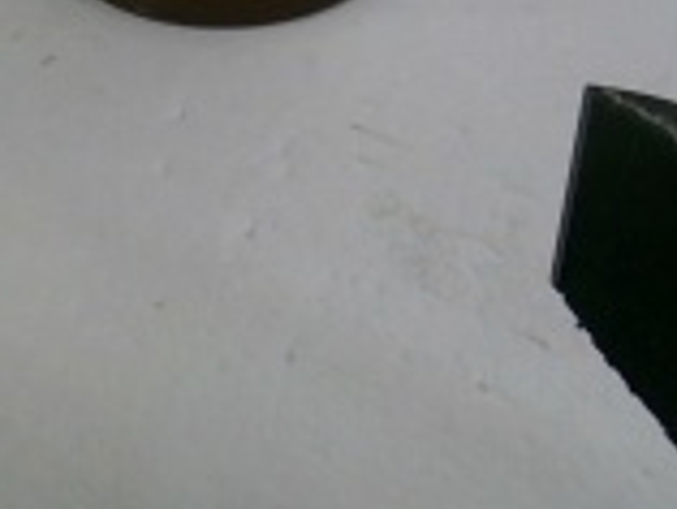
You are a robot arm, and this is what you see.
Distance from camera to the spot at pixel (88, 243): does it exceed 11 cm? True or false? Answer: True.
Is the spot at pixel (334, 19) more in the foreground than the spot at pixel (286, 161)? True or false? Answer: False.
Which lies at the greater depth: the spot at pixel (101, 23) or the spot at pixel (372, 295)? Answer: Seen from the camera, of the spot at pixel (101, 23) and the spot at pixel (372, 295) the further one is the spot at pixel (101, 23).
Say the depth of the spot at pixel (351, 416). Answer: The distance between the lens and the spot at pixel (351, 416) is 18.4 cm.
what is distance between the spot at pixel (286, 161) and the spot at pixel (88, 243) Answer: The segment joining the spot at pixel (286, 161) and the spot at pixel (88, 243) has a length of 5.2 cm.
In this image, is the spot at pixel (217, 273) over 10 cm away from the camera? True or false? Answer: True.
